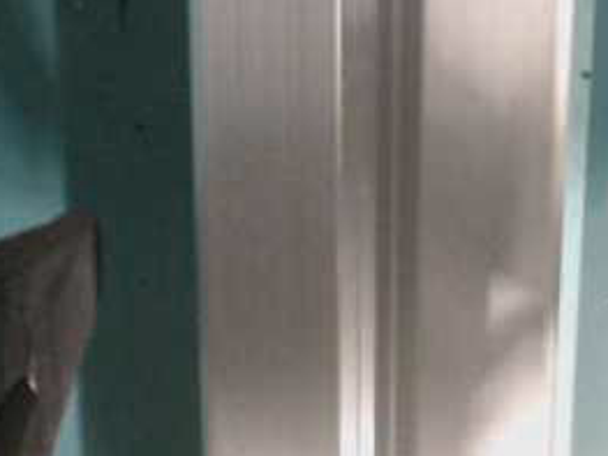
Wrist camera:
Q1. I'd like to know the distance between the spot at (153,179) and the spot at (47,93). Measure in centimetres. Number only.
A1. 1.6

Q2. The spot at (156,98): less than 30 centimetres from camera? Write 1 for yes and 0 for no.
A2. 1

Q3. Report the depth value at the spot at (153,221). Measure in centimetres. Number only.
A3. 18.0

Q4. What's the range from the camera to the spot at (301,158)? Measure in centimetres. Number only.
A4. 15.8

